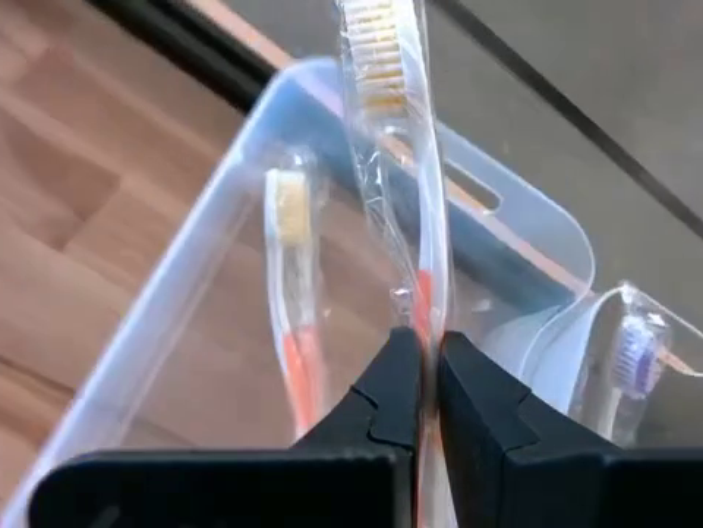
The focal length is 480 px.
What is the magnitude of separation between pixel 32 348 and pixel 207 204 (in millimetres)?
85

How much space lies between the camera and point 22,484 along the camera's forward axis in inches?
6.76

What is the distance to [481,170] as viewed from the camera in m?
0.195

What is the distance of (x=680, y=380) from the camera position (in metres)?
0.221

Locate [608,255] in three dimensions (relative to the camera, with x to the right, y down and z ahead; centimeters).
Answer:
(80.3, -2.5, 142.8)

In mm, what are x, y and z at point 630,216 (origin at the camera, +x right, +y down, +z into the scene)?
(918, -157, 1498)

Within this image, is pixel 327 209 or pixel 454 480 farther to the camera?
pixel 327 209

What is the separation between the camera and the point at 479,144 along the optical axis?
4.382 feet

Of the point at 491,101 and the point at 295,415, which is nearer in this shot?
the point at 295,415

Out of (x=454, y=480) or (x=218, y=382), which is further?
(x=218, y=382)

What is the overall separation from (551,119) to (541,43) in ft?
0.893

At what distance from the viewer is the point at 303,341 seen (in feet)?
0.693

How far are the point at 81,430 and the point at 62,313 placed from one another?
0.045 meters

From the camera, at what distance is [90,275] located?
0.195 m

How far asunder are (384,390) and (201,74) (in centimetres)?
19.9

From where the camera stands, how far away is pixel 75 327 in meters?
0.190

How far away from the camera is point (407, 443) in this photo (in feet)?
0.198
